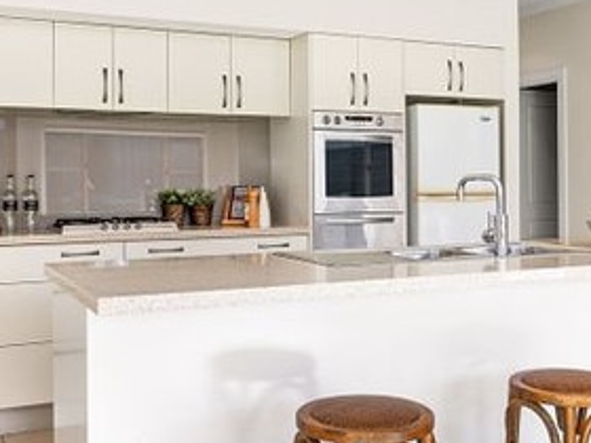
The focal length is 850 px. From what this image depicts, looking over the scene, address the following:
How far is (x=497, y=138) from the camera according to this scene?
5.20 metres

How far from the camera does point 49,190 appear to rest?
4.82 metres

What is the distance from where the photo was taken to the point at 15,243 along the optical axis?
4164 millimetres

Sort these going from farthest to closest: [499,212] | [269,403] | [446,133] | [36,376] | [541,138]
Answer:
[541,138]
[446,133]
[36,376]
[499,212]
[269,403]

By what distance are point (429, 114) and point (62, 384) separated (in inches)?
118

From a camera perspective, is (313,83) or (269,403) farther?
(313,83)

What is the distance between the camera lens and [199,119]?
5103mm

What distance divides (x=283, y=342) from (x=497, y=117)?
313cm

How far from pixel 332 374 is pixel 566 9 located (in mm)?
4854

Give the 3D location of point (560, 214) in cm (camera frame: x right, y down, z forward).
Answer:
(210, -6, 660)

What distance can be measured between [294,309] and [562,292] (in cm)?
102

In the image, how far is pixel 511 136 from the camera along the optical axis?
5.23 metres

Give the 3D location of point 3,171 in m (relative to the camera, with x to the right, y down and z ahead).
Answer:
(-1.59, -0.28, 4.71)

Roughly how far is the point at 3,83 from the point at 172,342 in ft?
7.95

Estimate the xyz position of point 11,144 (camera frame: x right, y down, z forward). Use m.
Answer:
(-1.55, -0.43, 4.72)

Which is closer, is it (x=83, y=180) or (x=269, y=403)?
(x=269, y=403)

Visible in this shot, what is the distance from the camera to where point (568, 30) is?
6433 mm

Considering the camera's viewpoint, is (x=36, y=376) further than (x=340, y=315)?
Yes

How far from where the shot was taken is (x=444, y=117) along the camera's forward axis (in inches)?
197

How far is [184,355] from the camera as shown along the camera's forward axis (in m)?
2.39

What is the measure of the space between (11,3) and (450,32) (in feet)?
8.19

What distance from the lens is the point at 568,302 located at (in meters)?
2.95

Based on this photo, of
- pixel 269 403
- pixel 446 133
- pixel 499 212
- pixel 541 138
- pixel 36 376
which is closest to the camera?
pixel 269 403
